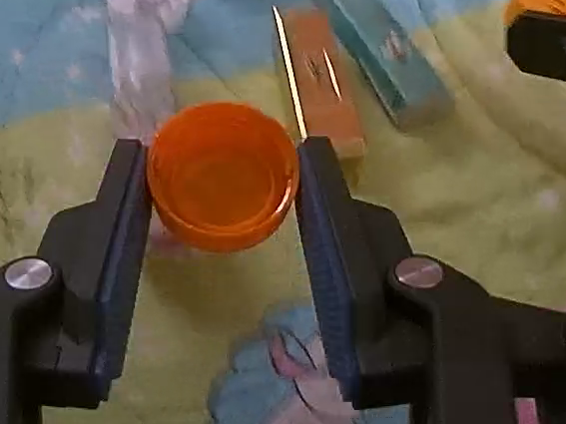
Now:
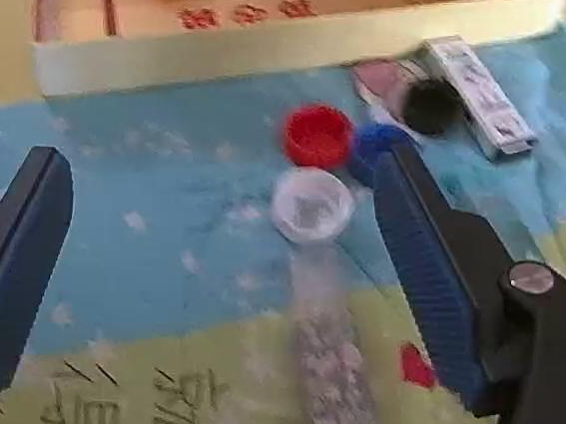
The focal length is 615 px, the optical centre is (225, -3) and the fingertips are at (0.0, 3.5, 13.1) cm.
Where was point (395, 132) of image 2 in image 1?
out of view
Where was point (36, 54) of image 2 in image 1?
out of view
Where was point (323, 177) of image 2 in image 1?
out of view
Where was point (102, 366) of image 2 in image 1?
out of view
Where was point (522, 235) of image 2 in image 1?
[389, 27]
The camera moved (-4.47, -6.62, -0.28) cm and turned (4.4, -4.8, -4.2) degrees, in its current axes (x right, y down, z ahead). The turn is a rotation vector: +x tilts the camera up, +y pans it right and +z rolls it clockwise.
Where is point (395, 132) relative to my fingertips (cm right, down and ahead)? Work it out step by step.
Same point in image 1: out of view, so can't triangulate
Depth: about 25.8 cm
Right of the camera: about 7.5 cm
Down from the camera: about 5.9 cm
Offset = (right, down, depth) - fingertips = (7.5, 5.9, 25.8) - (0.0, 3.5, 13.1) = (7.5, 2.4, 12.7) cm
Between the fingers? no
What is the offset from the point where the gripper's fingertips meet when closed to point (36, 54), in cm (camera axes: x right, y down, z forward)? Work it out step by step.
Same point in image 1: out of view, so can't triangulate
Depth: about 26.2 cm
Right of the camera: about -8.4 cm
Down from the camera: about 2.5 cm
Offset = (right, down, depth) - fingertips = (-8.4, 2.5, 26.2) - (0.0, 3.5, 13.1) = (-8.4, -1.0, 13.1) cm
Between the fingers? no
